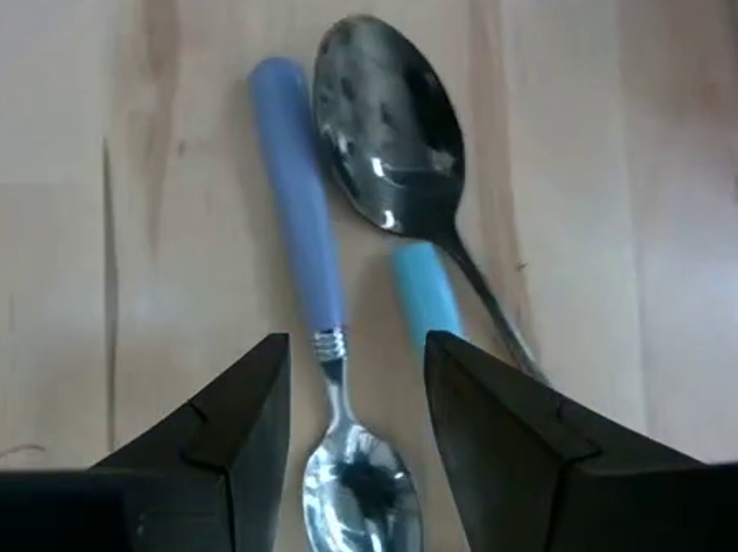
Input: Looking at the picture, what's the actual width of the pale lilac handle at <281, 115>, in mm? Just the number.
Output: 14
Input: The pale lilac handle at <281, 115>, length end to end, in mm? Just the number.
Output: 85
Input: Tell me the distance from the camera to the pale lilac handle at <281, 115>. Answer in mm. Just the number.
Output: 163
